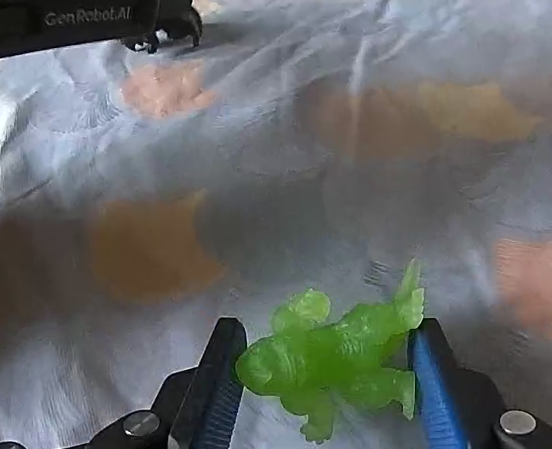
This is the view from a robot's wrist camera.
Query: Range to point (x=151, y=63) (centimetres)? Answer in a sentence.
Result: The depth of point (x=151, y=63) is 23.3 centimetres.
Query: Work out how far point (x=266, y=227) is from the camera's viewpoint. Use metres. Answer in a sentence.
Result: Along the camera's viewing axis, point (x=266, y=227) is 0.162 metres out.
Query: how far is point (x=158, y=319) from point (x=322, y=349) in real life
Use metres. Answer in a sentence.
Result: Measured in 3D, the distance from point (x=322, y=349) to point (x=158, y=319) is 0.057 metres.
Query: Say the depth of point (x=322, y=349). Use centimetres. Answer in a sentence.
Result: From the viewpoint of this photo, point (x=322, y=349) is 11.2 centimetres away.
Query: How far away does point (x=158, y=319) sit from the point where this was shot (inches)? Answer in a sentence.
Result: From where the picture was taken, point (x=158, y=319) is about 5.6 inches away.
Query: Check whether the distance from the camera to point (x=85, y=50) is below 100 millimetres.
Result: nope
